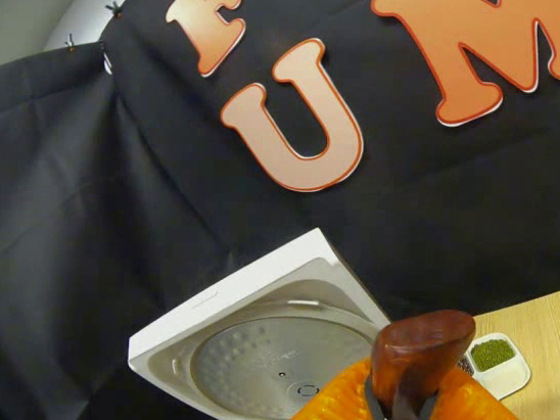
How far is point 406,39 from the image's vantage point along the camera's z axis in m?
0.436

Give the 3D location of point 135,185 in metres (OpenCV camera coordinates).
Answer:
(-0.462, -0.081, 0.955)

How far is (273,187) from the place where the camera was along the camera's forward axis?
75.5cm

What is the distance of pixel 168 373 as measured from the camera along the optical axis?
0.232m

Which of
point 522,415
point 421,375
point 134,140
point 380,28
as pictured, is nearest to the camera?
point 421,375

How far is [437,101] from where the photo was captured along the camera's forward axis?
45.6cm

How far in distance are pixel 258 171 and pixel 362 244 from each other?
0.992ft

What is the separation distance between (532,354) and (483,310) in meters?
0.254

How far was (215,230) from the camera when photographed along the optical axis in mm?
981

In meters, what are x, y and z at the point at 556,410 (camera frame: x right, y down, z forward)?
(0.314, 0.306, 0.231)

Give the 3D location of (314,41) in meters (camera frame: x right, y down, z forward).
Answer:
(0.037, -0.344, 0.528)

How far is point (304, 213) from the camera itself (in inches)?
29.06

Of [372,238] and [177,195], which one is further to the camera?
[177,195]

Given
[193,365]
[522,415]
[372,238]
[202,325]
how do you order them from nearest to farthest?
[202,325] < [193,365] < [522,415] < [372,238]

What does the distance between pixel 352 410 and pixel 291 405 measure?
0.227m

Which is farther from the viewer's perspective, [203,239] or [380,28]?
[203,239]

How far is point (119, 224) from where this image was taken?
2.929 feet

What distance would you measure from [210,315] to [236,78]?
2.035 ft

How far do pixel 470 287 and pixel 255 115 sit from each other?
0.618 m

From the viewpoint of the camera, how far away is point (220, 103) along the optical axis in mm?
738

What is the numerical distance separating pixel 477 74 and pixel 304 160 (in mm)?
383

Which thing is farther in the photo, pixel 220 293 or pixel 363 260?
pixel 363 260

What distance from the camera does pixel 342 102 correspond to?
1.823 feet
